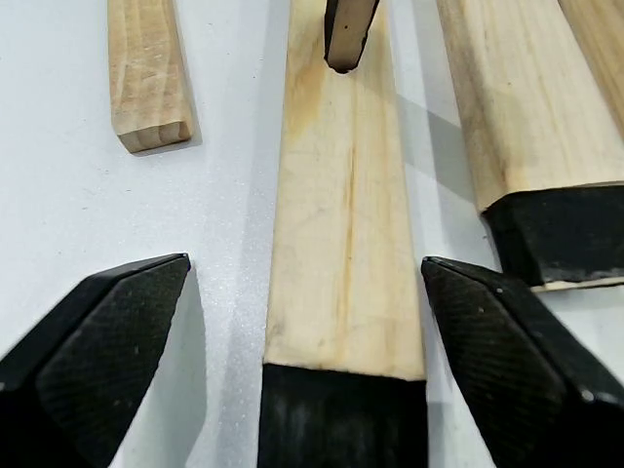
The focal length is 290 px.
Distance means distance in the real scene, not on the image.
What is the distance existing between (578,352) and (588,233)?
5.1cm

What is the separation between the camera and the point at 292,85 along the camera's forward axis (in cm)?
10.0

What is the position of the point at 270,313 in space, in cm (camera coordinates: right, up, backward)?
(-1.1, -1.8, -8.1)

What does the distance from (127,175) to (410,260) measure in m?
0.11

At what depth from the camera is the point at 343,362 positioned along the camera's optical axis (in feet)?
0.25

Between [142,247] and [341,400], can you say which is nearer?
[341,400]

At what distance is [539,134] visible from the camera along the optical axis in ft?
0.31

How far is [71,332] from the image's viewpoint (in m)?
0.06

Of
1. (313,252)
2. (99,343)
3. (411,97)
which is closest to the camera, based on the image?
(99,343)

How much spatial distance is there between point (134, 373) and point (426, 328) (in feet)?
0.25

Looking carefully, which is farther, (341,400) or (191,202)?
(191,202)

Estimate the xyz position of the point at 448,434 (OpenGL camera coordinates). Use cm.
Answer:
(4.0, -5.4, -8.6)

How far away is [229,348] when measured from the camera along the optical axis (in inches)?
3.74

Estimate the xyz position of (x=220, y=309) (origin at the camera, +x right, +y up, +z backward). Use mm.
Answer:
(-30, -20, -99)

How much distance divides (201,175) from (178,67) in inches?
1.90

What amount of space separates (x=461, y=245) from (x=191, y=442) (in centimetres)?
10.7

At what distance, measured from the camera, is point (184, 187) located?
110 millimetres

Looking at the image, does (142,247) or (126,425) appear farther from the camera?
(142,247)

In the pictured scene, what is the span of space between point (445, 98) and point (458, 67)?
0.01m

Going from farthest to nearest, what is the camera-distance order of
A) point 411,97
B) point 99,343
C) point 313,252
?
point 411,97 > point 313,252 > point 99,343

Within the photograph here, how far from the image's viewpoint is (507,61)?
10.4 cm

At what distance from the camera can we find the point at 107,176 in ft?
0.38

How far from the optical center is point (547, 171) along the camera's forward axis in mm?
89
